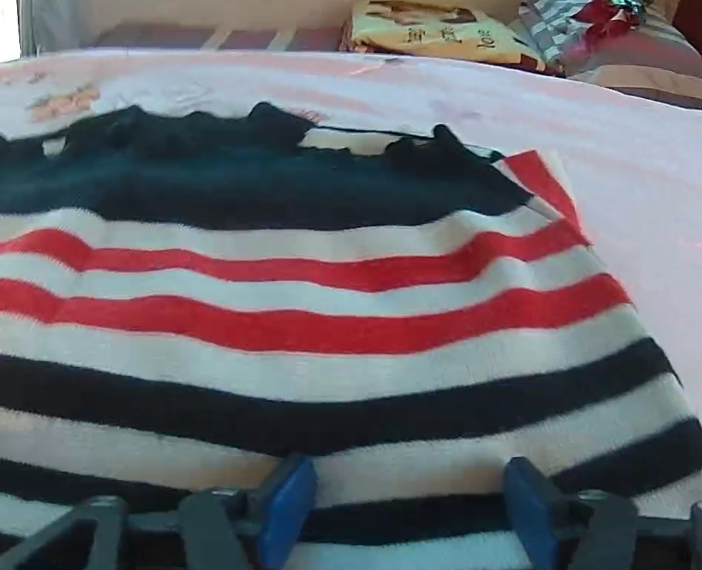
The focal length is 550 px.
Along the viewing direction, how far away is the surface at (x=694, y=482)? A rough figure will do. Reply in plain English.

From the viewpoint of this photo, the surface at (x=694, y=482) is 12 centimeters away.

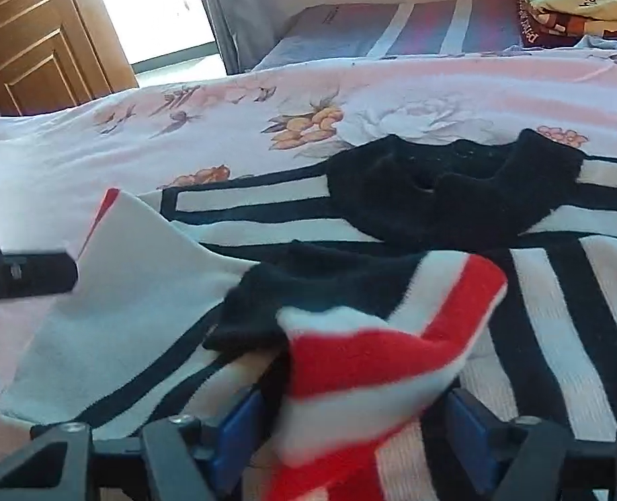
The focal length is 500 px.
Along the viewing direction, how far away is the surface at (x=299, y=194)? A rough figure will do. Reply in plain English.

From the viewpoint of this photo, the surface at (x=299, y=194) is 32 centimeters away.

